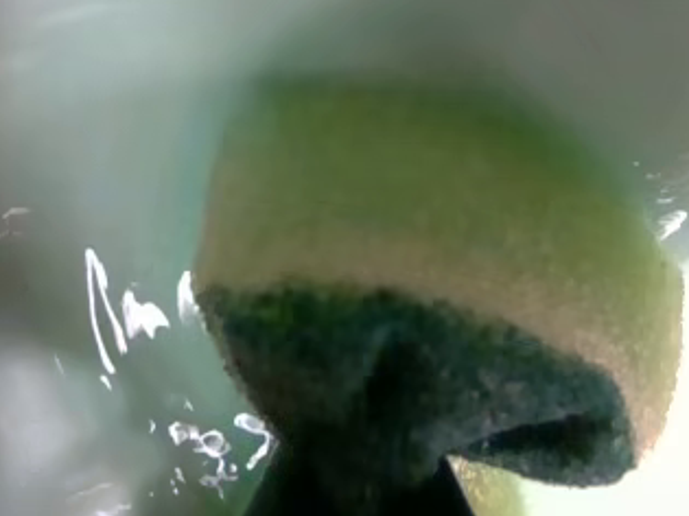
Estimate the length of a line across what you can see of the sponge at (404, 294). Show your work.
Real span ≈ 6.0 cm
Edges: (214, 332), (660, 244)
Apparent span = √((660 − 214)² + (332 − 244)²) = 455 px
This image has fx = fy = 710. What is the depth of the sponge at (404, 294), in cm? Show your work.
Distance = focal length × real span ÷ apparent span = 710 × 6.0 ÷ 455 = 9.4 cm
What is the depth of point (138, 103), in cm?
7.9
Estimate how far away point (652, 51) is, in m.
0.081
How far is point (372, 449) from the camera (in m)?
0.076
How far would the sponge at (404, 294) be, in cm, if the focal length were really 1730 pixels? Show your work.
Distance = focal length × real span ÷ apparent span = 1730 × 6.0 ÷ 455 = 22.8 cm
